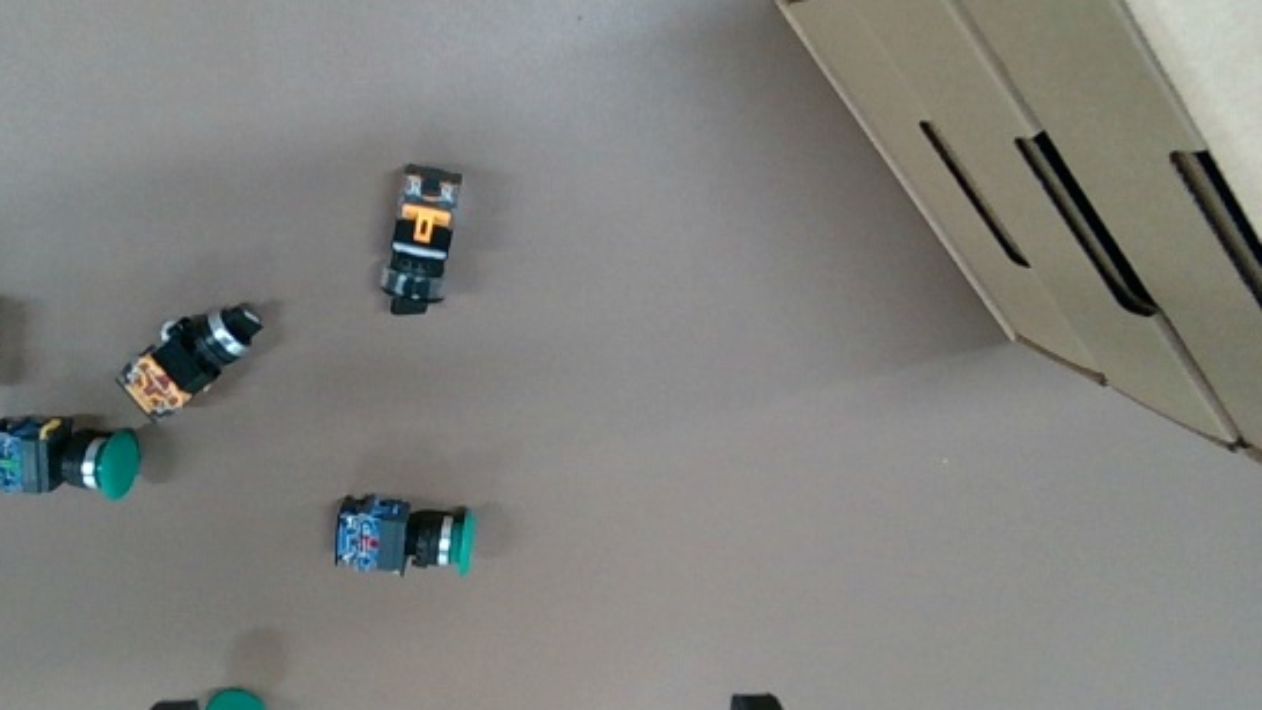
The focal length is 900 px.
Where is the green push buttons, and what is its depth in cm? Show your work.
Location: (405, 540)
Opposite edges: (336, 529), (474, 544)
Size in pixels = √((474 − 336)² + (544 − 529)²) = 139 px
Physical size ≈ 8.0 cm
Distance = focal length × physical size / size in pixels = 900 × 8.0 / 139 = 51.8 cm
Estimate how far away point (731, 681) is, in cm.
59.1
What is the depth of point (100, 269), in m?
0.486
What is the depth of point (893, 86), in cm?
40.1
